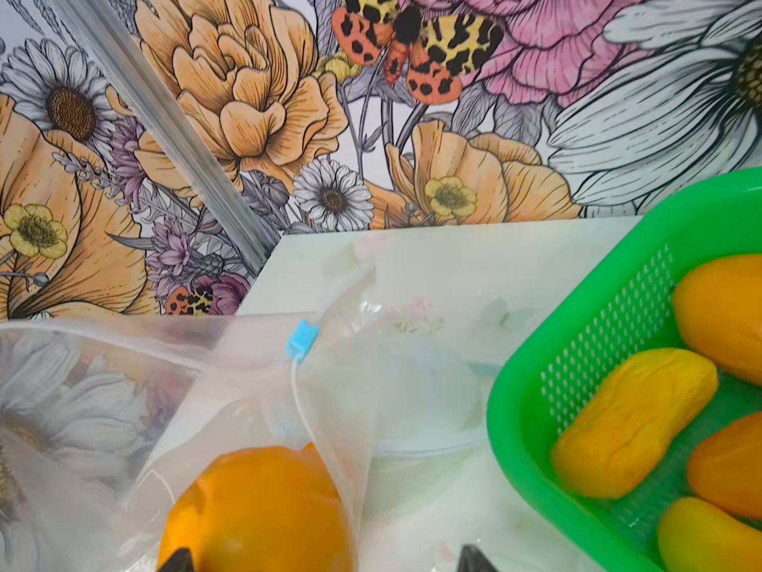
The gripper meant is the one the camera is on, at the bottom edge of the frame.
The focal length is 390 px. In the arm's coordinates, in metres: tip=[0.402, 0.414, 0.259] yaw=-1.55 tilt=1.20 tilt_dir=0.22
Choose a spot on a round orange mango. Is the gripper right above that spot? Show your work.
Round orange mango: at (261, 555)
Going straight down, the gripper lands at: (337, 568)
Gap right in the picture ≈ -0.013 m
Gap up in the picture ≈ 0.001 m
Picture right, in the arm's axes = (cos(yaw), sin(yaw)) = (cos(-1.55), sin(-1.55)) = (0.021, -1.000)
Picture up, in the arm's axes = (-sin(yaw), cos(yaw)) = (1.000, 0.021)
Move = gap right × picture right + gap up × picture up = -0.013 × (0.021, -1.000) + 0.001 × (1.000, 0.021) = (0.001, 0.013) m
Goal = tip + move = (0.402, 0.414) + (0.001, 0.013) = (0.403, 0.427) m
Distance to move = √(0.001² + 0.013²) = 0.013 m
Lined up (within 0.02 m)? 0.013 < 0.02, so yes
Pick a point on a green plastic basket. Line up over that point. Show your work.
Green plastic basket: at (618, 317)
Going straight down, the gripper lands at: (337, 568)
Gap right in the picture ≈ 0.144 m
Gap up in the picture ≈ 0.173 m
Picture right, in the arm's axes = (cos(yaw), sin(yaw)) = (cos(-1.55), sin(-1.55)) = (0.021, -1.000)
Picture up, in the arm's axes = (-sin(yaw), cos(yaw)) = (1.000, 0.021)
Move = gap right × picture right + gap up × picture up = 0.144 × (0.021, -1.000) + 0.173 × (1.000, 0.021) = (0.176, -0.140) m
Goal = tip + move = (0.402, 0.414) + (0.176, -0.140) = (0.578, 0.274) m
Distance to move = √(0.176² + (-0.140)²) = 0.225 m
Lined up before moving (within 0.02 m)? 0.225 ≥ 0.02, so no
